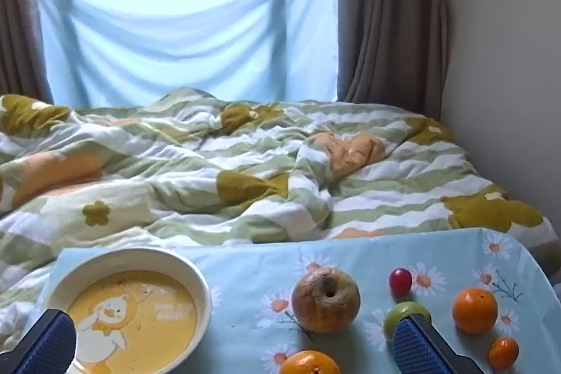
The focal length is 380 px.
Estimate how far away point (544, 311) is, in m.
0.347
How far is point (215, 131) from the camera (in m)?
1.243
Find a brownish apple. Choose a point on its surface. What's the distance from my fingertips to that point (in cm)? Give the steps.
Where the fingertips would meet: pixel (236, 304), depth ≈ 13.1 cm
Brownish apple: pixel (325, 299), depth ≈ 36.2 cm
Ahead = object depth - fingertip depth = 36.2 - 13.1 = 23.1 cm
Right of the fingertips ≈ 8.9 cm
Down from the fingertips ≈ 5.9 cm
Distance = √(ahead² + right² + down²) = √(23.1² + 8.9² + 5.9²) = 25.4 cm
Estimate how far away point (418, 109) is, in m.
1.493
